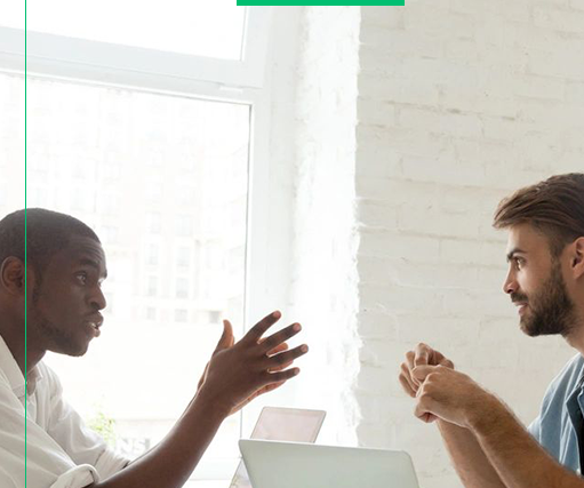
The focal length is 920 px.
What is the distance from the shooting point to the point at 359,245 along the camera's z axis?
7.57ft

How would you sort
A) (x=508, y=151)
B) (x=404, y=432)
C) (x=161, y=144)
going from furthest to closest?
(x=161, y=144), (x=404, y=432), (x=508, y=151)

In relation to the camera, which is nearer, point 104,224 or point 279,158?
point 104,224

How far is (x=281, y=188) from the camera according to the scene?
283cm

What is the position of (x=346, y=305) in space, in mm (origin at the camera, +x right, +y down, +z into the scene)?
(143, 161, 2390)

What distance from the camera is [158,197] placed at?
2.55 metres

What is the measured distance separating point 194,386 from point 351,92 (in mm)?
865

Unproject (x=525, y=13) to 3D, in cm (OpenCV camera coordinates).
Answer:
(43, -43, 172)

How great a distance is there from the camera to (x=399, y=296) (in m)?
2.13

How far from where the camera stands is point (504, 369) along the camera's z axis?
181 centimetres

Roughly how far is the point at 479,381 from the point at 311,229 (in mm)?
999

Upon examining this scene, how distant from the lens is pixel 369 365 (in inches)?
88.5

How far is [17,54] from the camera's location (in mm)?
2679

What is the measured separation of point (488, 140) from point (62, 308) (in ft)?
2.86

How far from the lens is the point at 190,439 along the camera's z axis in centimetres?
134

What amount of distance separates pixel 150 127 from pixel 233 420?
2.78 feet

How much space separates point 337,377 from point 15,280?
1.05 metres

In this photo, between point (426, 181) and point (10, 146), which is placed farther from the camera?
point (10, 146)

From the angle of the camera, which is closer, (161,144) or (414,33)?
(414,33)

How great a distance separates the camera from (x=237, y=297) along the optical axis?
2754 mm

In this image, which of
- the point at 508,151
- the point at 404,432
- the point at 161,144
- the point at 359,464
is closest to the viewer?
the point at 359,464

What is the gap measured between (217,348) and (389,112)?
0.88 meters

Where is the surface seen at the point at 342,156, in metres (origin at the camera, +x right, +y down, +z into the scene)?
(0.14, -0.24, 2.48)
